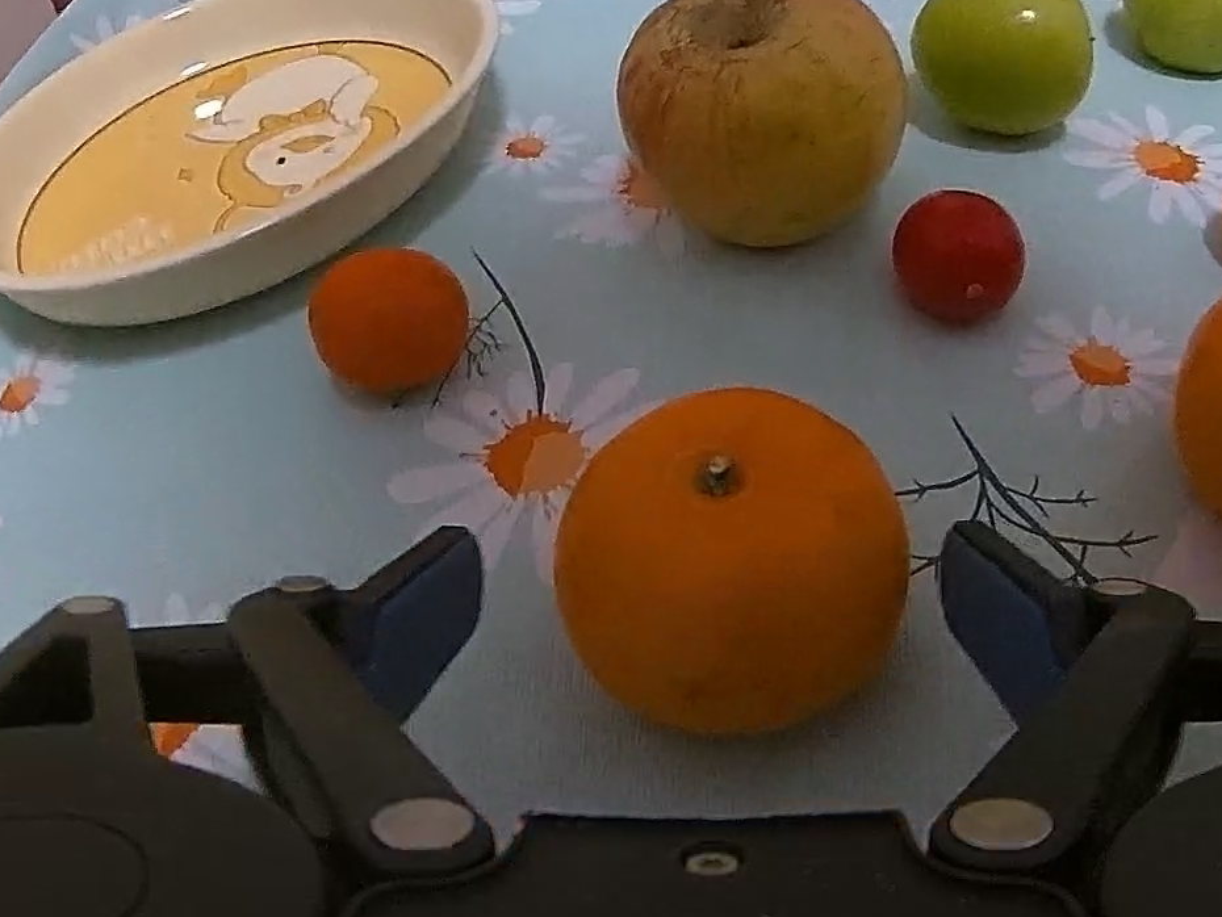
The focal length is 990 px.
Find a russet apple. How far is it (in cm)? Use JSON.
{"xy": [764, 105], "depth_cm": 21.7}
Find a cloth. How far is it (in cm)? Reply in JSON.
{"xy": [67, 461], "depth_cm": 21.2}
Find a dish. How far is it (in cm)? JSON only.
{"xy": [226, 145], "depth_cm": 31.1}
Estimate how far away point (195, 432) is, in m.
0.219
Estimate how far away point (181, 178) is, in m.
0.298
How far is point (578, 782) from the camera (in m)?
0.153
